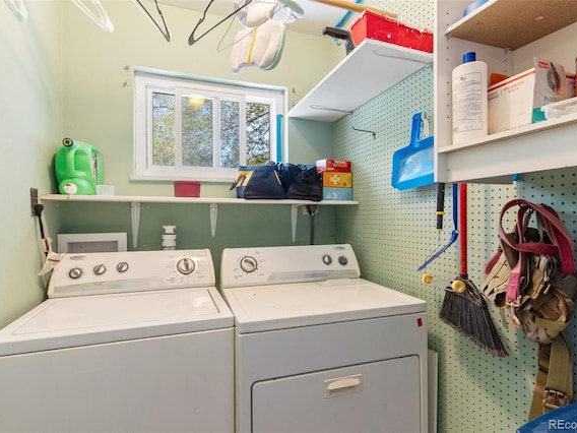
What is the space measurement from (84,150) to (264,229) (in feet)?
3.63

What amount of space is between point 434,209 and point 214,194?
1.32m

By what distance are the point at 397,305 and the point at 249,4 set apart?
56.1 inches

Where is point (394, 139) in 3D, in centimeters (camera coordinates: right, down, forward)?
(56, -41, 162)

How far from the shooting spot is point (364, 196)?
6.32ft

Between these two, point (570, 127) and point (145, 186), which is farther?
point (145, 186)

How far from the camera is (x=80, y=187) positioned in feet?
4.93

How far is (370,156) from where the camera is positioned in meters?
1.85

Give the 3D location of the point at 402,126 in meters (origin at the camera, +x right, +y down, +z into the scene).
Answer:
(0.58, -0.46, 1.56)

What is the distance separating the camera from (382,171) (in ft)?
5.70

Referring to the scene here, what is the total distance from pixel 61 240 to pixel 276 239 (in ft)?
4.02

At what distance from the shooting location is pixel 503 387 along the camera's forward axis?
1099 mm

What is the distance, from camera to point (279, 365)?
1077mm

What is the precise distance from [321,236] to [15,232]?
5.50ft

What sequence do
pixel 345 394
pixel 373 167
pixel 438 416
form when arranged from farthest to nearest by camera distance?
1. pixel 373 167
2. pixel 438 416
3. pixel 345 394

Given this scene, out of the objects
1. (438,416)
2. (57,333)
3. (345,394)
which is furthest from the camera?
(438,416)

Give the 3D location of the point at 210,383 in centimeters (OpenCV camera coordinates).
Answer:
(-26, 57, 104)

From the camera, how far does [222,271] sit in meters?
1.60

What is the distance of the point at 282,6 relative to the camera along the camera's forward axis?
1356 millimetres

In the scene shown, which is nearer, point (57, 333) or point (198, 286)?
point (57, 333)

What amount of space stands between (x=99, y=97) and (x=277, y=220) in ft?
4.25

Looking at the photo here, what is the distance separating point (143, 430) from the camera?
966 mm

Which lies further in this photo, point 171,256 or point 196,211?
point 196,211
